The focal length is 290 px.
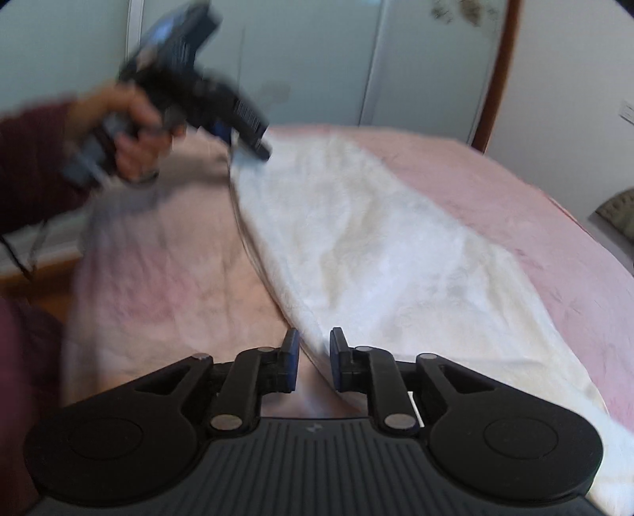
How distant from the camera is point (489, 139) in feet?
4.425

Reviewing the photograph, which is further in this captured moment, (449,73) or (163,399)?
(449,73)

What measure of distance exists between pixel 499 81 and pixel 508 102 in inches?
5.04

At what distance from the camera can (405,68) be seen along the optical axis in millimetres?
947

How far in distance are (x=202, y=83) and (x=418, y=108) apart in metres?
1.188

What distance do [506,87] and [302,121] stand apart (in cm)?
119.7

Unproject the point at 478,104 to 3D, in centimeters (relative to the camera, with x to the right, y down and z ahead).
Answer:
(88.5, -89.0, 127.0)

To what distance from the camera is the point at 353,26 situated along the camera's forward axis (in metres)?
0.734

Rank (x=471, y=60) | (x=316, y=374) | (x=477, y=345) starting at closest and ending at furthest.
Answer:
(x=316, y=374), (x=477, y=345), (x=471, y=60)

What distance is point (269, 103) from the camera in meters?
0.812

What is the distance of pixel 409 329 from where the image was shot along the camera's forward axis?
174 mm

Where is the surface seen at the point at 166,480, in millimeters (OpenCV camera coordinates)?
(-26, 37, 36)

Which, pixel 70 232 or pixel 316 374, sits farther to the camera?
pixel 70 232

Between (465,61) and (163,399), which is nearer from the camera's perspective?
(163,399)

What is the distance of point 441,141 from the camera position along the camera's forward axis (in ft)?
2.418

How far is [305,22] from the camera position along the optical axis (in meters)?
0.669

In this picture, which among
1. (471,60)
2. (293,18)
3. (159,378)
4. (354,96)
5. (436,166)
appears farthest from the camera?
(471,60)

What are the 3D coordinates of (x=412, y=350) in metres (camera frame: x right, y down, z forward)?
(0.055, 0.049, 0.161)

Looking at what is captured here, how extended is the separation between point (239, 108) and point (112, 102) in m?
0.120

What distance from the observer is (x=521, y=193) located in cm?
54.8

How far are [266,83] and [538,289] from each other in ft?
2.837

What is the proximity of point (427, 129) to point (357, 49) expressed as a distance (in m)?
0.587

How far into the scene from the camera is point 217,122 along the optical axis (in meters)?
0.255
